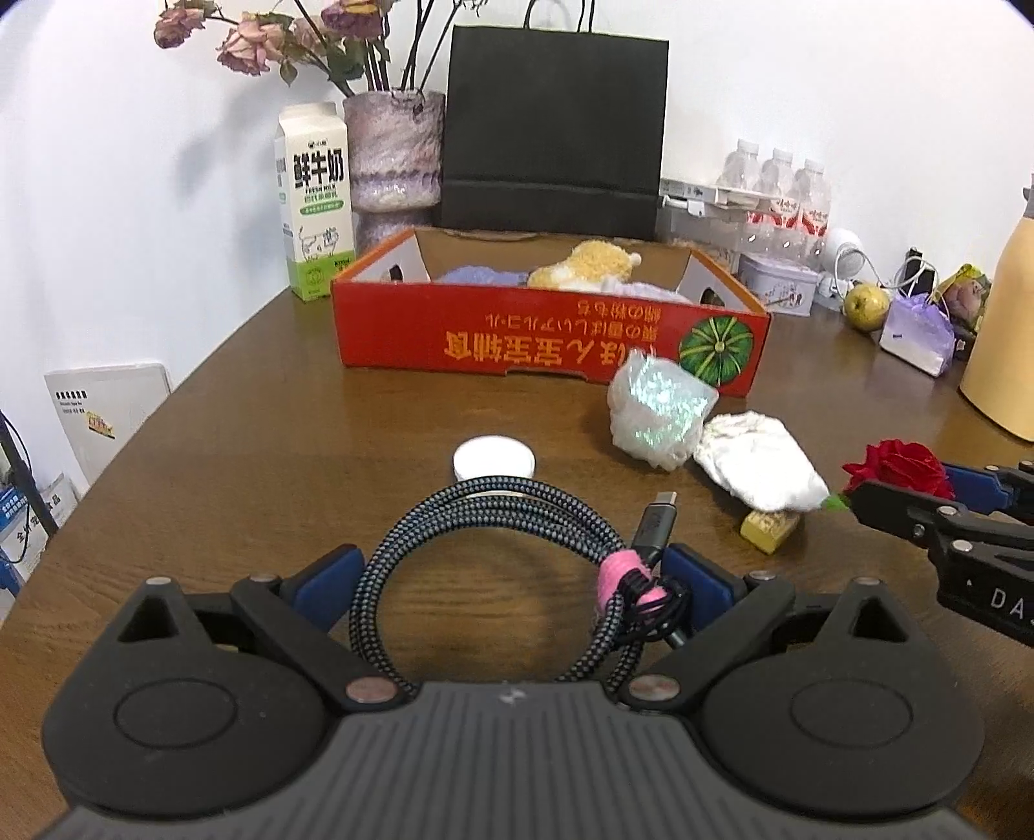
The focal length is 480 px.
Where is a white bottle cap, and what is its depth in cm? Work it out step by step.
Position in the image: (483, 456)
Edges: (453, 459), (533, 456)
Size in the image = √((533 − 453)² + (459 − 456)²) = 80 px
Physical size ≈ 4.1 cm
Distance = focal length × physical size / size in the image = 480 × 4.1 / 80 = 24.6 cm
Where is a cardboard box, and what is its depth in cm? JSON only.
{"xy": [393, 316], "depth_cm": 33.0}
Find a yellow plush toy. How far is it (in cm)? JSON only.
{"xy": [598, 260], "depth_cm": 40.1}
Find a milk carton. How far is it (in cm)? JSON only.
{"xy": [310, 132], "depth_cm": 40.8}
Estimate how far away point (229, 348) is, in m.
0.394
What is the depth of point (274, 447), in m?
0.271
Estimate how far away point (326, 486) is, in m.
0.244
